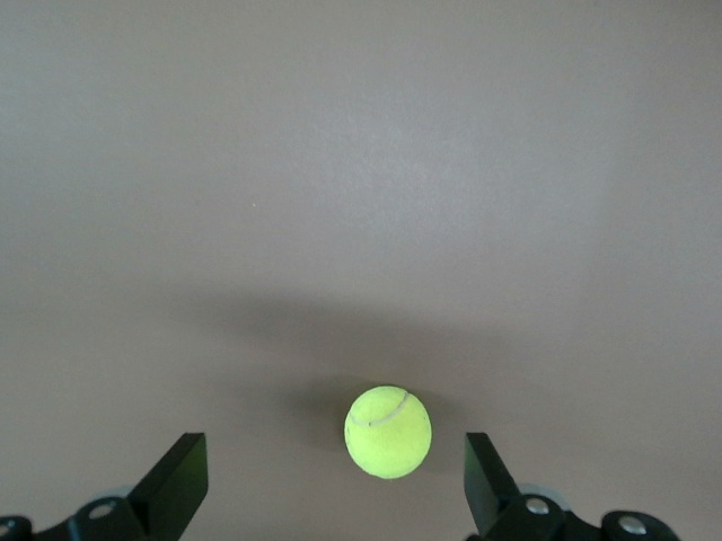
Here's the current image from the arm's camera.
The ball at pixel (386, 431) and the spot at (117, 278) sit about 247mm from each other.
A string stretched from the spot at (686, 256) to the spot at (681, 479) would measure 185mm.
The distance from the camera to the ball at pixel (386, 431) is 311mm.
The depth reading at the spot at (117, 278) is 355mm.
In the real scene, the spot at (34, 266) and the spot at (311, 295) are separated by 231mm, point to point.
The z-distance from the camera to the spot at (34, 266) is 356mm.
